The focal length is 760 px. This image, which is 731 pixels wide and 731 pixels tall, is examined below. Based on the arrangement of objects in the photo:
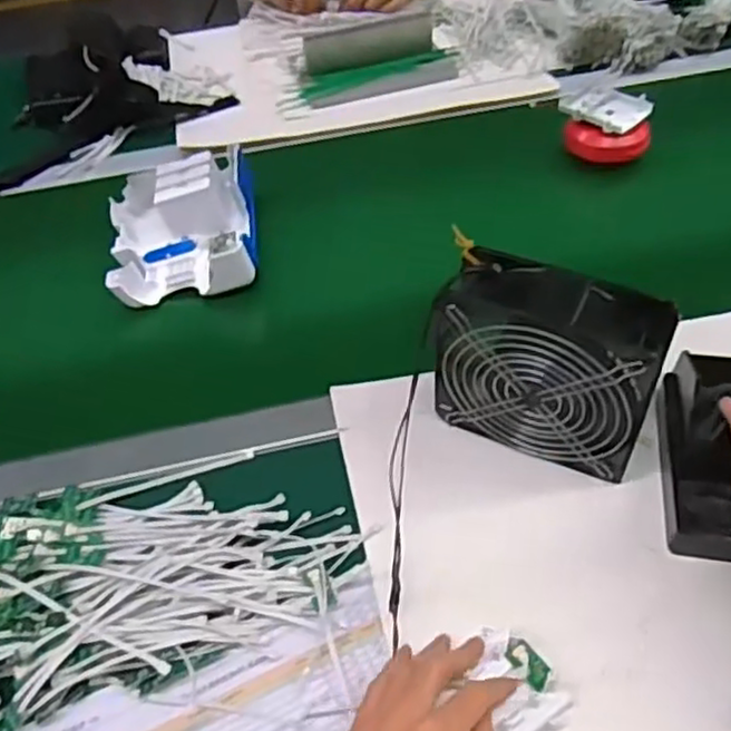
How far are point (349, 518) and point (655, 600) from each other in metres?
0.21

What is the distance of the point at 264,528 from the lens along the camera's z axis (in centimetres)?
54.2

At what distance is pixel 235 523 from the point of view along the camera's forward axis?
547mm

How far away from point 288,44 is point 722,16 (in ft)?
1.82

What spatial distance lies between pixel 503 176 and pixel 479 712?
564 millimetres

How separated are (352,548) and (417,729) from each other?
0.517ft

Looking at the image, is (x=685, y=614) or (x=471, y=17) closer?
(x=685, y=614)

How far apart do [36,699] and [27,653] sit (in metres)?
0.03

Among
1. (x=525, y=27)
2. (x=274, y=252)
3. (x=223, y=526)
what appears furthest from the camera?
(x=525, y=27)

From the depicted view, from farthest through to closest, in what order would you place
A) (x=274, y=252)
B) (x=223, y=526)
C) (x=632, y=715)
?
(x=274, y=252) > (x=223, y=526) > (x=632, y=715)

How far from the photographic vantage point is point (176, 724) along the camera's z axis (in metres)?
0.47

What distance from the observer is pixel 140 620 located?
49.4 centimetres

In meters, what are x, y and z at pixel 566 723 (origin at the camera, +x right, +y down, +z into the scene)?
(0.121, 0.215, 0.458)

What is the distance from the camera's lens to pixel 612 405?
0.50 meters

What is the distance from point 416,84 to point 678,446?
587 mm

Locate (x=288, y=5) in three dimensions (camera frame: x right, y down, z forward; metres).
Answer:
(-0.108, -0.503, 1.064)

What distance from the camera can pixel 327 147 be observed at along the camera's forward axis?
80.0 centimetres

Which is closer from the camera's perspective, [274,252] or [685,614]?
[685,614]

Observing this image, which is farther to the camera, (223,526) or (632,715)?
(223,526)

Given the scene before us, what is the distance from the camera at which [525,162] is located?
0.82 metres

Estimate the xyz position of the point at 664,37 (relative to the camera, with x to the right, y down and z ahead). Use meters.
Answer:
(0.361, -0.396, 0.921)

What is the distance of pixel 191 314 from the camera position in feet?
2.41

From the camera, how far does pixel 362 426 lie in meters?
0.61
